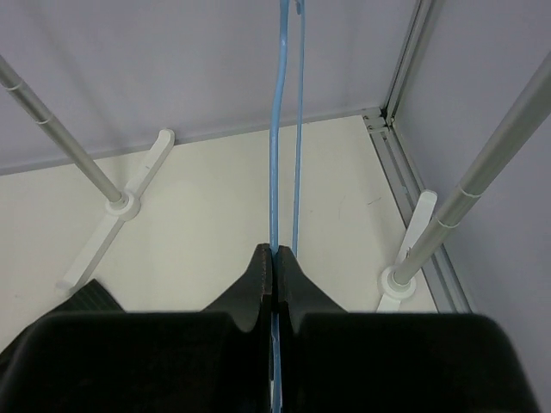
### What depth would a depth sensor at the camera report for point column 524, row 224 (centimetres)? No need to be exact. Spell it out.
forty-four centimetres

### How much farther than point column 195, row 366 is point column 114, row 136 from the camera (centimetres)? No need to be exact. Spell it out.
sixty-seven centimetres

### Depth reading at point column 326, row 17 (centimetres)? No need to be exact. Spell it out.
fifty-five centimetres

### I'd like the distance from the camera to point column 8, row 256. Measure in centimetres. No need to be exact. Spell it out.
sixty-two centimetres

